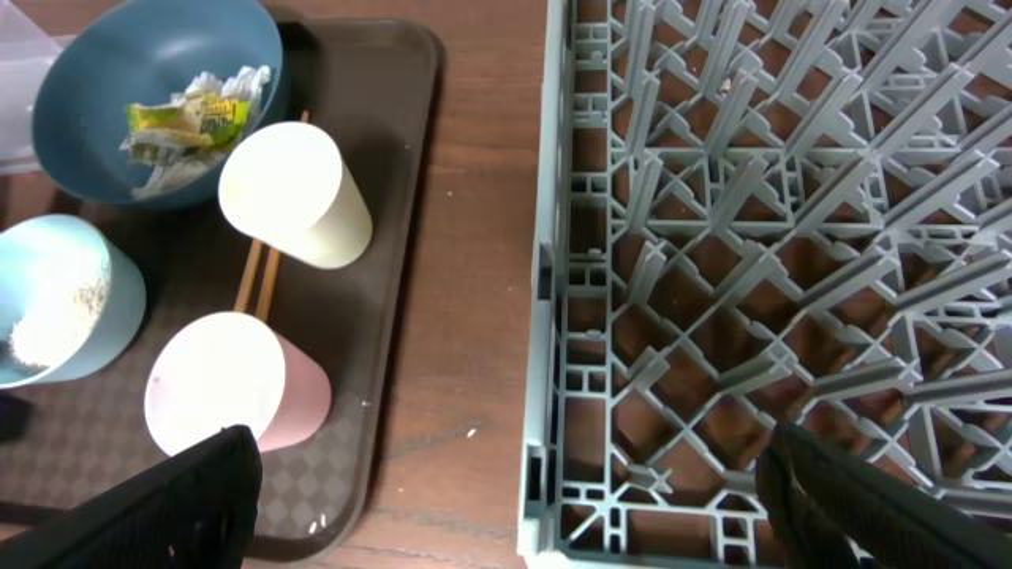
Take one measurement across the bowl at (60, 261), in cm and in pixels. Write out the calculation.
Real span ≈ 11.0 cm
Opposite edges: (72, 217), (72, 378)
Apparent span = 378 - 217 = 161 px
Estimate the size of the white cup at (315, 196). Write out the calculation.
Real span ≈ 9.2 cm
Opposite edges: (231, 156), (370, 223)
Apparent span = √((370 - 231)² + (223 - 156)²) = 154 px
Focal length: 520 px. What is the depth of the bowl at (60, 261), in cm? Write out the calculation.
Distance from the camera = focal length × real span / apparent span = 520 × 11.0 / 161 = 35.5 cm
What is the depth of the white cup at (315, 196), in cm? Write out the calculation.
Distance from the camera = focal length × real span / apparent span = 520 × 9.2 / 154 = 31.1 cm
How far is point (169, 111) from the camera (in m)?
0.383
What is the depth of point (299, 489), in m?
0.322
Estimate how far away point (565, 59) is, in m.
0.320
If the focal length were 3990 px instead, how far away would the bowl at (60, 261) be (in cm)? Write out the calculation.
Distance from the camera = focal length × real span / apparent span = 3990 × 11.0 / 161 = 272.6 cm
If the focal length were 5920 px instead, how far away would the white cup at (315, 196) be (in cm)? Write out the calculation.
Distance from the camera = focal length × real span / apparent span = 5920 × 9.2 / 154 = 353.7 cm
